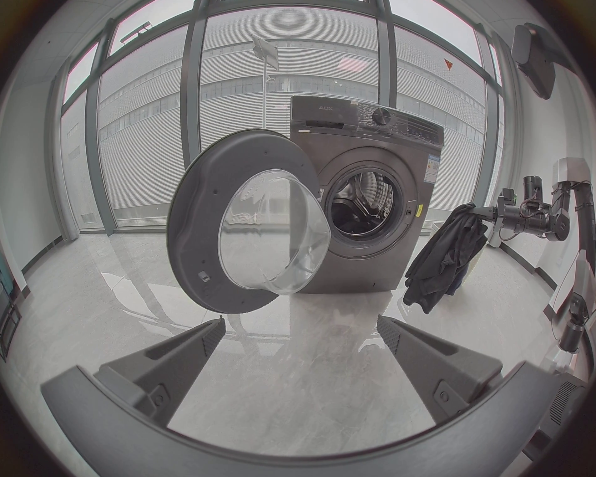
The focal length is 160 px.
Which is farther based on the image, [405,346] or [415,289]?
[415,289]

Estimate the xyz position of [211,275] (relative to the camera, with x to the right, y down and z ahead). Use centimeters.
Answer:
(-16.3, 7.0, 28.0)

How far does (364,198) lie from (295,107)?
581 mm

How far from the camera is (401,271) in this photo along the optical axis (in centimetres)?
73.3

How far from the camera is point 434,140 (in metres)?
0.430

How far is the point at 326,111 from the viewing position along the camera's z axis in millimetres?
419

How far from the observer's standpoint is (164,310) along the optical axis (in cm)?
63.1

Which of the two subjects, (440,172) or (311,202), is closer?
(311,202)

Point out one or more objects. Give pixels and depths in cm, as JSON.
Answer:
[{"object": "open door", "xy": [247, 223], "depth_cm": 30.5}]

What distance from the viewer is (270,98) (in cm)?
97.2

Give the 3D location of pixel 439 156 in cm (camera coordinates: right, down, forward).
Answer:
(55.2, -31.8, 46.5)

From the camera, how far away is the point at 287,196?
0.368m

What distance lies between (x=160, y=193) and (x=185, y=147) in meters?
0.565

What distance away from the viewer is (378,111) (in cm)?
40.3

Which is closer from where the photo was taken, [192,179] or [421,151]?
[192,179]

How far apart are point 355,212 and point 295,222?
22.37 inches

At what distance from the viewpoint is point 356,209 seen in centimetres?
86.1

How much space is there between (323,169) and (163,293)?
1015mm
